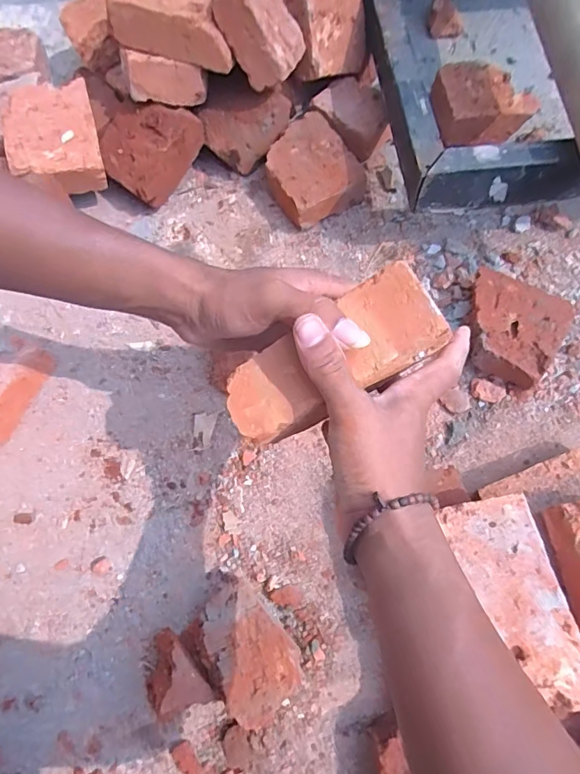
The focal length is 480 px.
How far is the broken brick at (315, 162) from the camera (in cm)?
63.4
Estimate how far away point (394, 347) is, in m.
0.277
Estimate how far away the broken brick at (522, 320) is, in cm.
54.9
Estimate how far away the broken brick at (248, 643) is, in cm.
45.1
